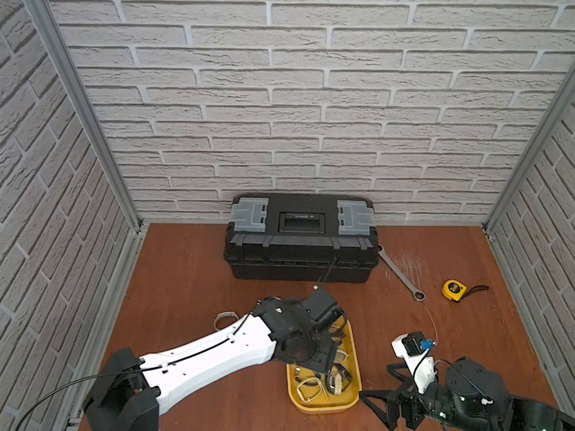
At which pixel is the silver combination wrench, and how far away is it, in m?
(419, 295), 1.054 m
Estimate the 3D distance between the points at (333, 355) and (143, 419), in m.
0.40
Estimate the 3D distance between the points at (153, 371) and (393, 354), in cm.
37.7
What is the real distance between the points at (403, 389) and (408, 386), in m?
0.01
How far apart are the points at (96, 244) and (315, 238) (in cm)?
61.0
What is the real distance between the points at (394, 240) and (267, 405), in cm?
64.9
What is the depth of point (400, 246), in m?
1.17
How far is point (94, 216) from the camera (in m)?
1.03
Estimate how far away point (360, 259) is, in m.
0.97
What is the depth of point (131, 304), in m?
1.03
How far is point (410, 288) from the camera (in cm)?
107.0
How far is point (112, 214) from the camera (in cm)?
112.8
